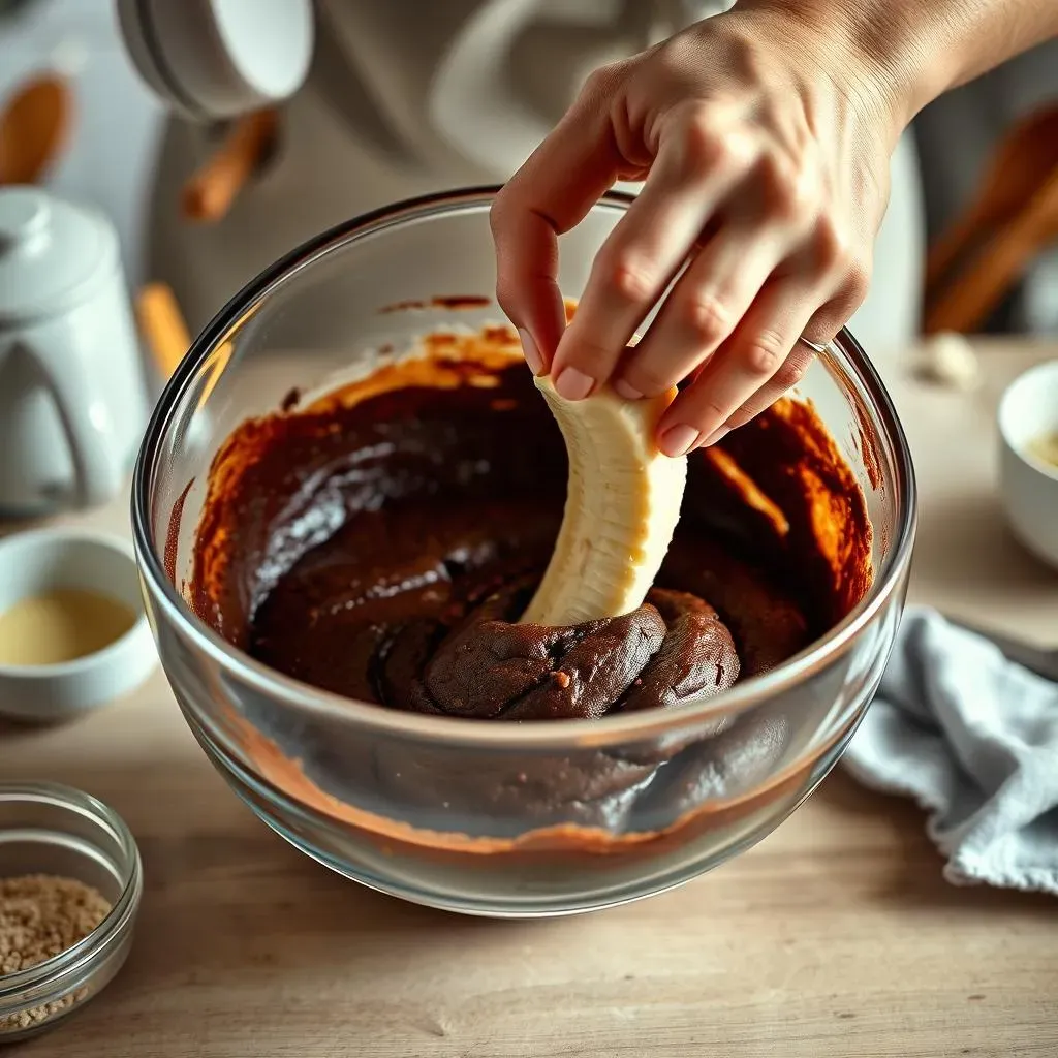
Does the glass mixing bowl at pixel (344, 734) stretch wider than 50 cm? (yes/no)
Answer: no
Determine the physical width of the ripe banana at pixel (610, 509). Give it in cm.
Answer: The ripe banana at pixel (610, 509) is roughly 3.5 cm across.
Please give distance of the glass mixing bowl at pixel (344, 734) from the clear glass bowl rim at pixel (448, 723). Give it in cm.
Answer: The glass mixing bowl at pixel (344, 734) and the clear glass bowl rim at pixel (448, 723) sit about 3.2 cm from each other.
For this photo, is the chocolate brownie batter at pixel (471, 540) or the clear glass bowl rim at pixel (448, 723) closer to the camera?
Answer: Of the chocolate brownie batter at pixel (471, 540) and the clear glass bowl rim at pixel (448, 723), the lower depth value goes to the clear glass bowl rim.
Do you know how wide the clear glass bowl rim at pixel (448, 723) is (cm)?
Answer: The true width of the clear glass bowl rim at pixel (448, 723) is 21.3 cm.
